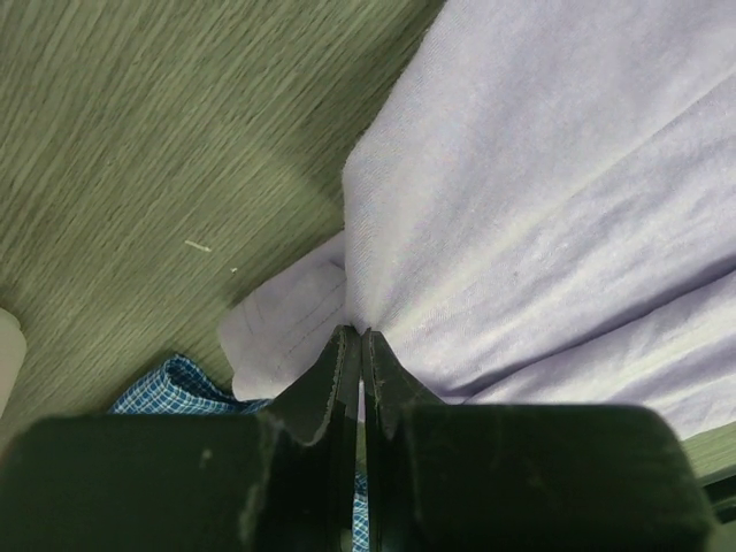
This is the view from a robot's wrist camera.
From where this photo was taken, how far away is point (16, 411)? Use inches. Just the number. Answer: 10.1
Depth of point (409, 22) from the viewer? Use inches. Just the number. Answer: 5.6
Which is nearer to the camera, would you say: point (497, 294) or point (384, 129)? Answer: point (384, 129)
